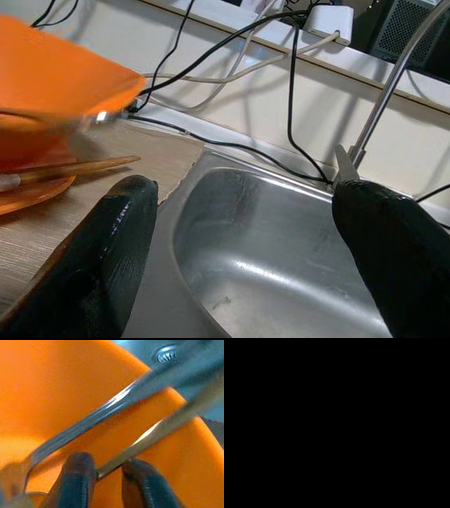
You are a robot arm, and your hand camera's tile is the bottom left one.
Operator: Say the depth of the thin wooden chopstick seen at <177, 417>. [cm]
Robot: 10.5 cm.
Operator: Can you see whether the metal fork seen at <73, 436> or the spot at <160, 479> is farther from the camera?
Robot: The metal fork seen at <73, 436>.
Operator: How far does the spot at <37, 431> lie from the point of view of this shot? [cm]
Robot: 15.5 cm.
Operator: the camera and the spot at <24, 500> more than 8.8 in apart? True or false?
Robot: False.
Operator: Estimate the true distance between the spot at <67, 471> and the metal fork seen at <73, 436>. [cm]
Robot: 5.4 cm.
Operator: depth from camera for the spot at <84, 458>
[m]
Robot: 0.090 m.
